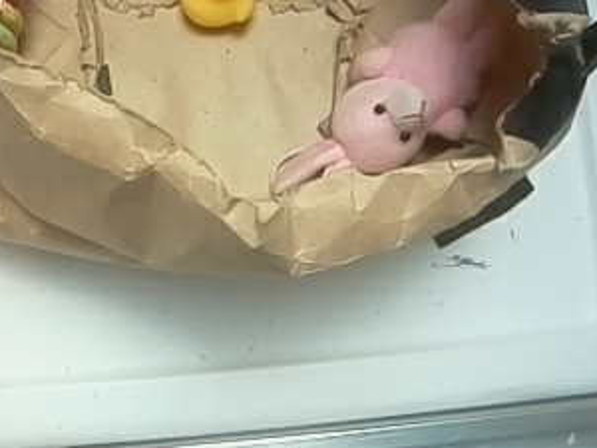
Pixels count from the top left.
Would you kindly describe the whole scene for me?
A crumpled brown paper container with separate sections sits on a white surface. A soft pink toy lies in the section on the right, while a yellow object and a multicoloured one are partly cut off by the edges of the photo. Some dark strips and small dark specks can also be seen.
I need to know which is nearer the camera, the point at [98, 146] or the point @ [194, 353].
point at [98, 146]
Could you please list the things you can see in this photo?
There is a pink plush bunny, part of a yellow toy, a bit of a multicoloured object, a crumpled brown paper container and a white surface with dark strips.
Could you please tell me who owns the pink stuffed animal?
Sorry, the photo can't show that.
